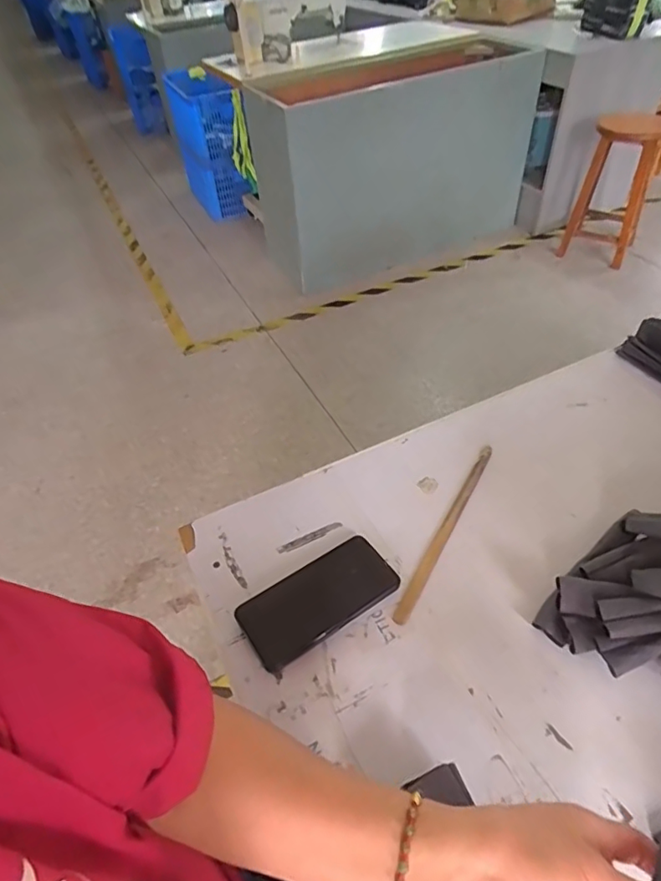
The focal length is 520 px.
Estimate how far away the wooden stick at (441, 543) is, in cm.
60.4
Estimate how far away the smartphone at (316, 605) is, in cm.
54.9
